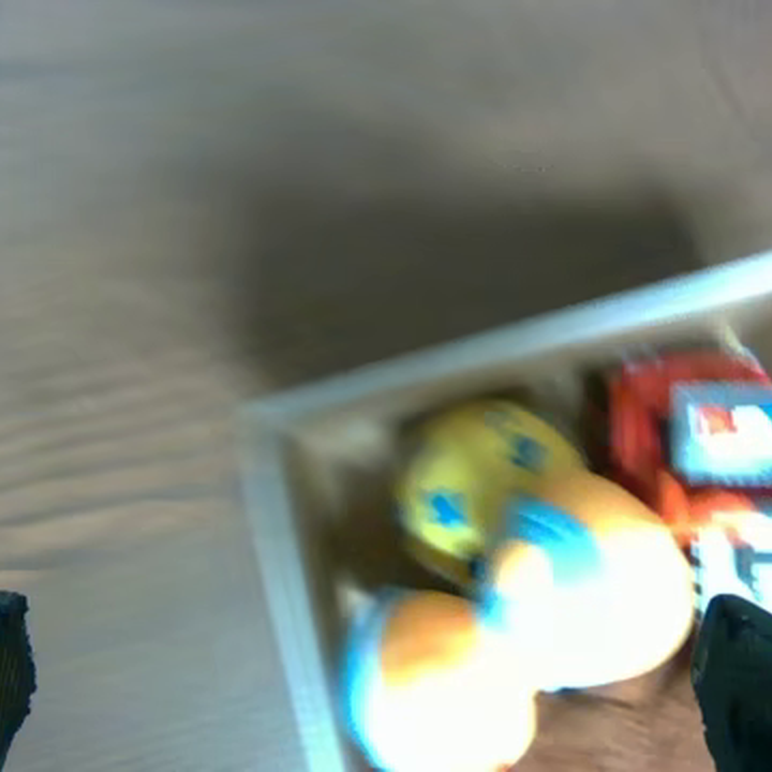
Is the gripper going to be short of the yellow ball near (487, 457) even after moving 30 centimeters in the direction it points? Answer yes or no. No
Does the extended centerline of the gripper come within 3 centimeters of the yellow ball near (487, 457)? Answer yes or no. No
